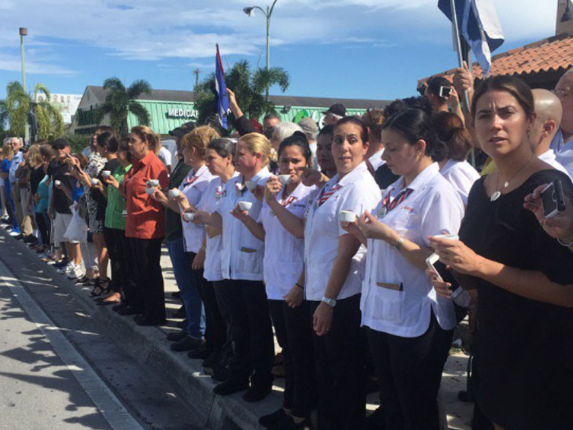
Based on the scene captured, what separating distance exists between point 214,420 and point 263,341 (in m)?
0.75

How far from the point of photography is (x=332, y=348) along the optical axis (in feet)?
11.0

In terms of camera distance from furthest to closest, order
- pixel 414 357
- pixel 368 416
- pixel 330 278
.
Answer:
pixel 368 416
pixel 330 278
pixel 414 357

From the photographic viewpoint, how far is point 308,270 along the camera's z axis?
11.4 feet

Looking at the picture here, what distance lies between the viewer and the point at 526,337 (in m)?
2.13

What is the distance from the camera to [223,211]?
4.52m

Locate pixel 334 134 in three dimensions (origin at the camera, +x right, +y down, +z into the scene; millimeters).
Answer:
(272, -460, 3500)

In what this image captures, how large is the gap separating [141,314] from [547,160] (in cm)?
488

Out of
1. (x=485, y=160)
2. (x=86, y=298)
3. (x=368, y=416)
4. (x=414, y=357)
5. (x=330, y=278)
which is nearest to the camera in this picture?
(x=414, y=357)

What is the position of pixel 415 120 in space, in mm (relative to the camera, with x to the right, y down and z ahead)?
(601, -440, 2881)

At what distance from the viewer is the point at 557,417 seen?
6.94 ft

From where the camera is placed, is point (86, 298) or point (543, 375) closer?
point (543, 375)

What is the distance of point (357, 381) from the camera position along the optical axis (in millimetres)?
3403

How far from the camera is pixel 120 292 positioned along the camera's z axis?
7325 mm

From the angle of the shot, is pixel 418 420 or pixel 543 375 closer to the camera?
pixel 543 375

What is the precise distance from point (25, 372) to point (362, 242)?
145 inches

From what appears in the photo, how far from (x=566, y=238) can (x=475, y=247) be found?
44cm

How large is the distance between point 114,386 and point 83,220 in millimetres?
3573

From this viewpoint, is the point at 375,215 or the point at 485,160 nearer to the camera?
the point at 375,215

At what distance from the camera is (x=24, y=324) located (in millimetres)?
6717

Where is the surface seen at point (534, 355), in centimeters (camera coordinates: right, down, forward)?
(84, 48, 211)

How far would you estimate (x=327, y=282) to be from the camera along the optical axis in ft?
10.9

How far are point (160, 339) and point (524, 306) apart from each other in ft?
14.1
